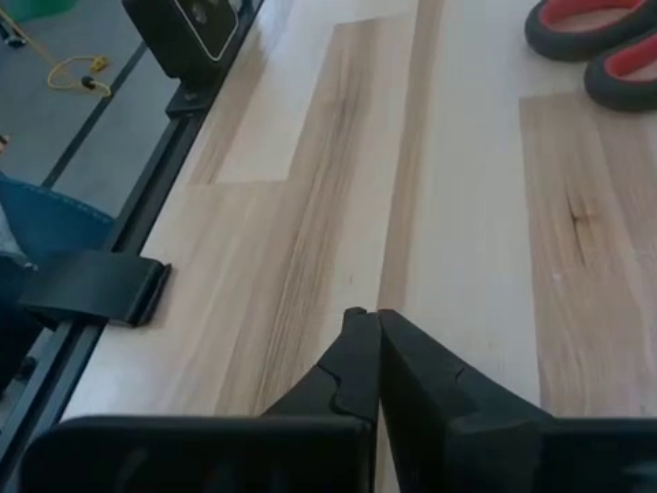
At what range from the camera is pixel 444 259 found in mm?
136

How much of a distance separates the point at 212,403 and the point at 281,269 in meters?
0.05

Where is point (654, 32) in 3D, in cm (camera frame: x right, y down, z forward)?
(11.9, -7.8, 16.0)

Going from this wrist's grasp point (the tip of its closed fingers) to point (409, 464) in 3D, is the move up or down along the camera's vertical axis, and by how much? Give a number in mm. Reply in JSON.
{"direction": "down", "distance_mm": 19}

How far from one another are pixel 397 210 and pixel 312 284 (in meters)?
0.04

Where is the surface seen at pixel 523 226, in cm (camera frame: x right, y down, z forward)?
(6.0, -0.6, 13.5)

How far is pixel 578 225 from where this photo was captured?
13.0cm

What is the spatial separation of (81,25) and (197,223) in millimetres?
3008

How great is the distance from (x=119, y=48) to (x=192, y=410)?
2.54m

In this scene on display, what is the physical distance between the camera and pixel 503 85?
17.4 cm

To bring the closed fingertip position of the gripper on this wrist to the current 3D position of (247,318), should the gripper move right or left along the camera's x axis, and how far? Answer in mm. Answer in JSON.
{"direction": "left", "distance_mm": 38}

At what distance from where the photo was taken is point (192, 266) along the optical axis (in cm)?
16.1

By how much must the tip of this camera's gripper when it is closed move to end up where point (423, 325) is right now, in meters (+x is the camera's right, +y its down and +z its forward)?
(0.015, 0.003, 0.016)

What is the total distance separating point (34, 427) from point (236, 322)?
0.07 meters

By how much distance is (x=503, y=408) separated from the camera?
0.196 ft

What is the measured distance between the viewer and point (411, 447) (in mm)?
75

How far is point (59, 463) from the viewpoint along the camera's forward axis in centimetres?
3.6

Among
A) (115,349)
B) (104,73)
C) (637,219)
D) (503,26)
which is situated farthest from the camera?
(104,73)

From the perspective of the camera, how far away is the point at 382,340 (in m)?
0.09

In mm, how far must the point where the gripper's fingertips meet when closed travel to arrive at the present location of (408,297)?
26

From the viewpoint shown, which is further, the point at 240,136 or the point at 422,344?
the point at 240,136

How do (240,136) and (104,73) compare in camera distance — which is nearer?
(240,136)

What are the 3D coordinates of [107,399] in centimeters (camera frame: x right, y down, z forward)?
(-6.9, 4.8, 13.8)

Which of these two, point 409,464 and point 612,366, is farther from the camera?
point 612,366

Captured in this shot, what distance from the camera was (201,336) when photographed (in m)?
0.14

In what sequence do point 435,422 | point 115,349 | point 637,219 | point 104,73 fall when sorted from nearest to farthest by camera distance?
point 435,422, point 637,219, point 115,349, point 104,73

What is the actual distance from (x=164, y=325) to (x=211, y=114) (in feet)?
0.37
